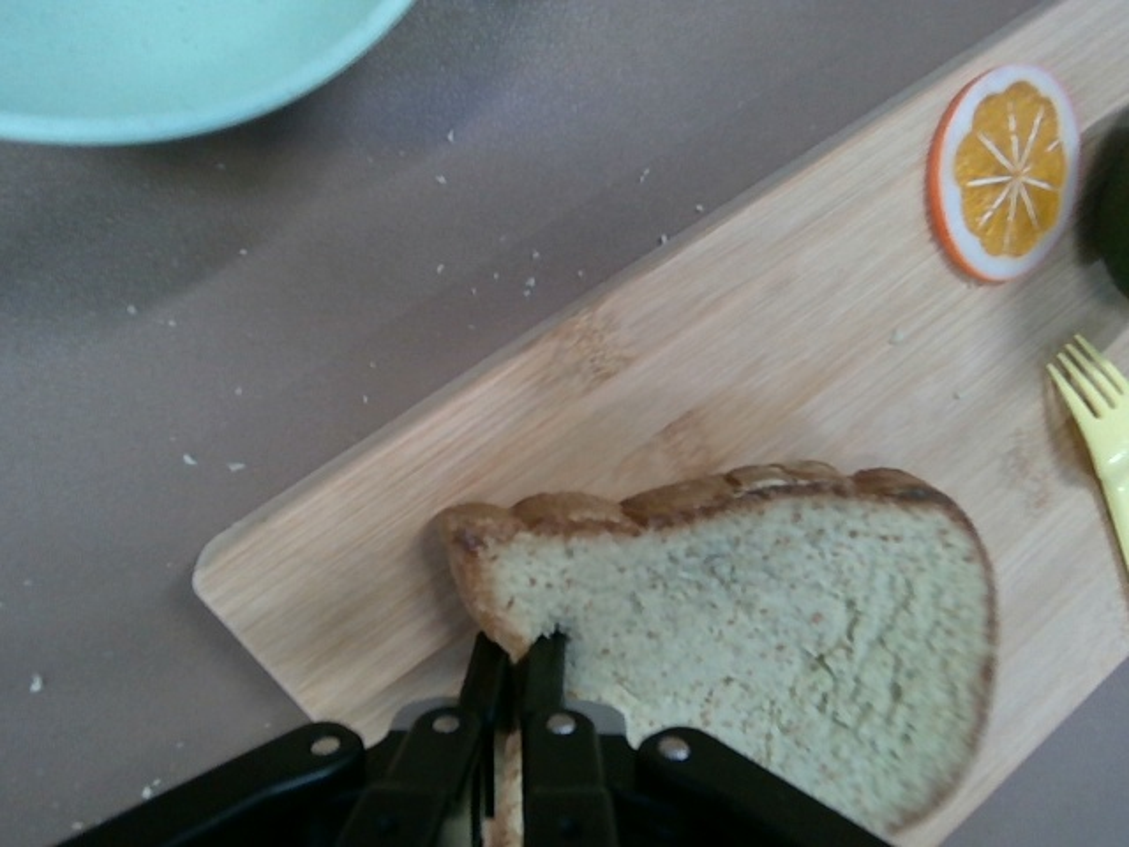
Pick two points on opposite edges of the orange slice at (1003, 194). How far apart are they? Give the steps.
True size ≈ 5.8 cm
Edge pixels: (1003, 67), (1003, 279)
Size in the image = 279 - 67 = 212 px
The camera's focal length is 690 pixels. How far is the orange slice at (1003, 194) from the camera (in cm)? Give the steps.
Distance = focal length · true size / size in the image = 690 · 5.8 / 212 = 18.9 cm
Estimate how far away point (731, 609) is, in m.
0.158
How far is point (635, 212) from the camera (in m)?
0.173
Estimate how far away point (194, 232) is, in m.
0.139
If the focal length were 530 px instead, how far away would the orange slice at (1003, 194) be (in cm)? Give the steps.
Distance = focal length · true size / size in the image = 530 · 5.8 / 212 = 14.5 cm
